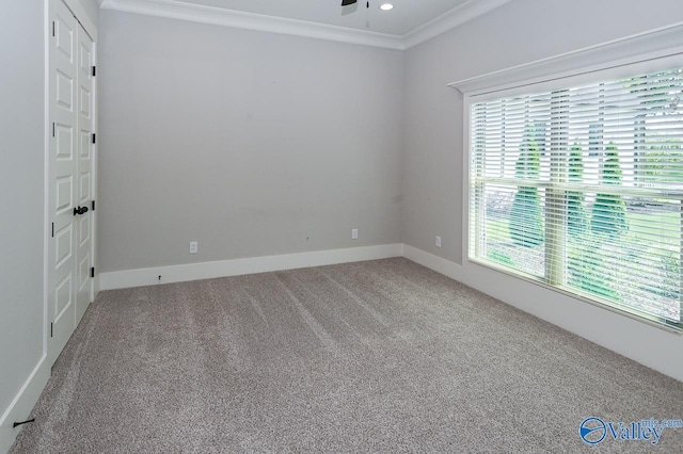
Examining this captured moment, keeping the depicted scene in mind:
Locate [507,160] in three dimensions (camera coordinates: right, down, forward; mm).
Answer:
(1486, -597, 3633)

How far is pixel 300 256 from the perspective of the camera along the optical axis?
4840 millimetres

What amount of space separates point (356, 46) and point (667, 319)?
4.07 m

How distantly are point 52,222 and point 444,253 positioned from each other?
11.8 ft

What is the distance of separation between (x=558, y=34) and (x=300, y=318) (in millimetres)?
2973

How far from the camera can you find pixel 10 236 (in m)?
1.81

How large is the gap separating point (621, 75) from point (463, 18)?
6.05 ft

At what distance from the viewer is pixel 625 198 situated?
2684mm

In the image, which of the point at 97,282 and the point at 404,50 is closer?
the point at 97,282

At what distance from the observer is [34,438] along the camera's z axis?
1.81 meters

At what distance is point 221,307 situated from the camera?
11.6 feet

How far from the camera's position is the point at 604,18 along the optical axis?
9.05 ft

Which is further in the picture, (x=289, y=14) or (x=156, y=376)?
(x=289, y=14)

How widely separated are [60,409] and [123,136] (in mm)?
2678

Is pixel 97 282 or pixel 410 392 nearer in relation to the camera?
pixel 410 392

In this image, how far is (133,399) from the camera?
84.4 inches

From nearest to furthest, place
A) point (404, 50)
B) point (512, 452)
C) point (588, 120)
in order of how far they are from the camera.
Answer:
point (512, 452), point (588, 120), point (404, 50)

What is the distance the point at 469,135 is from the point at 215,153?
2627mm

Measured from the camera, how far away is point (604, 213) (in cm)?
283

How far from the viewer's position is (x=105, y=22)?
3777 mm

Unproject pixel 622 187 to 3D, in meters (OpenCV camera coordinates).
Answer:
(1.87, -0.27, 2.69)

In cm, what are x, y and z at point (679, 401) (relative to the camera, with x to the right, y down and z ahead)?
(179, 93, 215)

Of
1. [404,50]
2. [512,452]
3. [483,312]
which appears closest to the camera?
[512,452]
